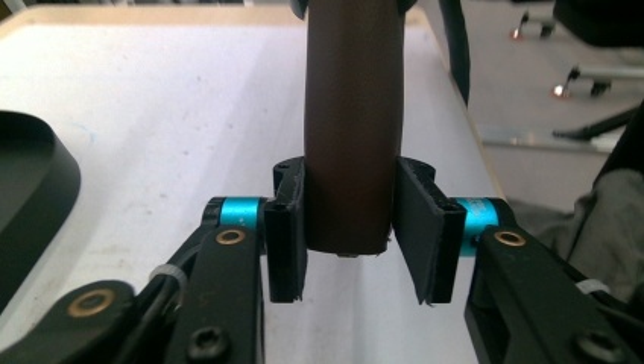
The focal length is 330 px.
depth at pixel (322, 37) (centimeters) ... 8.8
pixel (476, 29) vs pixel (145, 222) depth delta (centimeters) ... 166.1
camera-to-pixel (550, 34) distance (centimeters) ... 181.8
